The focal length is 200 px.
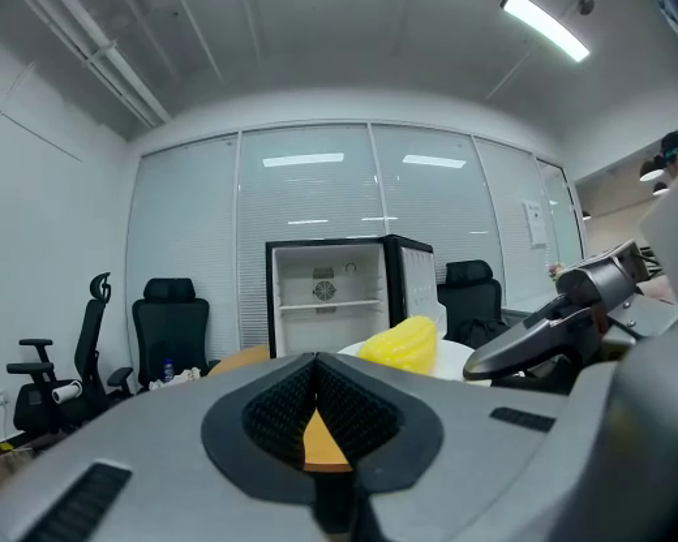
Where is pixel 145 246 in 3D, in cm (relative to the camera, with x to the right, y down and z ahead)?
(-152.2, -17.3, 111.7)

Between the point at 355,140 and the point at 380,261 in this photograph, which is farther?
the point at 355,140

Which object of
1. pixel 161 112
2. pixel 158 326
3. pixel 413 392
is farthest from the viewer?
pixel 161 112

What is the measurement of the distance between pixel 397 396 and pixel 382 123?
75.02 inches

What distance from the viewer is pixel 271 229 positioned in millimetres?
1251

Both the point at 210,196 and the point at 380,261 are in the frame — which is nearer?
the point at 380,261

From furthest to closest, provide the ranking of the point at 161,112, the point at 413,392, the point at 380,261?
the point at 161,112 > the point at 380,261 > the point at 413,392

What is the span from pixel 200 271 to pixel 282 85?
182.9cm

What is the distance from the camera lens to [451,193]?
144.5cm

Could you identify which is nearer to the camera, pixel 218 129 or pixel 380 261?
pixel 380 261

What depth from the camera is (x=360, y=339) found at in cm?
81.3

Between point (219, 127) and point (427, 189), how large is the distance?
181.0 cm

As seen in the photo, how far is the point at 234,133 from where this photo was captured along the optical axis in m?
1.262

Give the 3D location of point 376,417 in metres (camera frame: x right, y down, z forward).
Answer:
(0.016, 0.057, 0.068)

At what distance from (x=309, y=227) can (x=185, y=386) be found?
4.192ft

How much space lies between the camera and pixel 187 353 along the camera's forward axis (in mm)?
967

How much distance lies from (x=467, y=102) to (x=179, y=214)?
307.7cm

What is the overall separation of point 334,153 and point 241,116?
904 mm

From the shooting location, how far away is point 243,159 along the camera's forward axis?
4.135 feet

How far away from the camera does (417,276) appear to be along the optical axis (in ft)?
2.402

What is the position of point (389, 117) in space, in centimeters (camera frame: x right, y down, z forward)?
(47.3, -132.7, 143.3)

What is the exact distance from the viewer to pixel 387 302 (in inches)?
25.16

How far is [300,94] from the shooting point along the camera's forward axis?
135.5cm
